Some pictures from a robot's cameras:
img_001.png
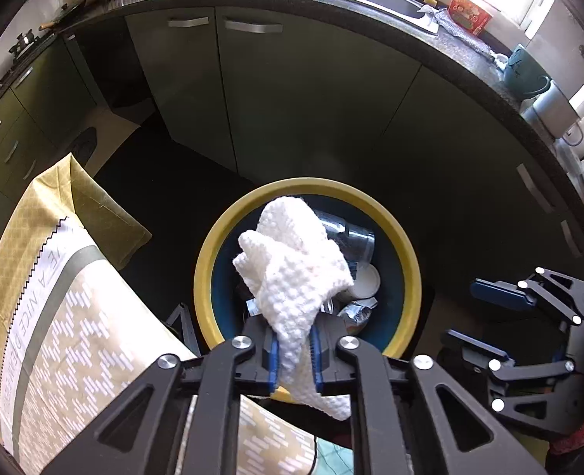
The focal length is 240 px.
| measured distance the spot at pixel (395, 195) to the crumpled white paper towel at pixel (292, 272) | 52.8 centimetres |
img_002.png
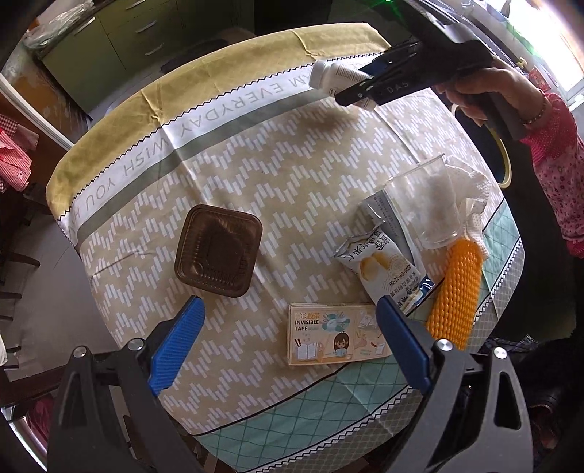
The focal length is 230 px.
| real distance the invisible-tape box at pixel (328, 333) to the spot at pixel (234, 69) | 34.1 centimetres |
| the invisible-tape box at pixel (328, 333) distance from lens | 18.8 centimetres |
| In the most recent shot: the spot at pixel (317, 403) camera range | 18.8 centimetres |
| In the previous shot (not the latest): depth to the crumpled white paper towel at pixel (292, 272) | 9.1 centimetres |
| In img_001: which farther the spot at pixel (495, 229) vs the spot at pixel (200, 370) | the spot at pixel (495, 229) |
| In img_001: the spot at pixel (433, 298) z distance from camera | 87.5 centimetres |
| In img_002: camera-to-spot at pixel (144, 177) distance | 21.0 centimetres |
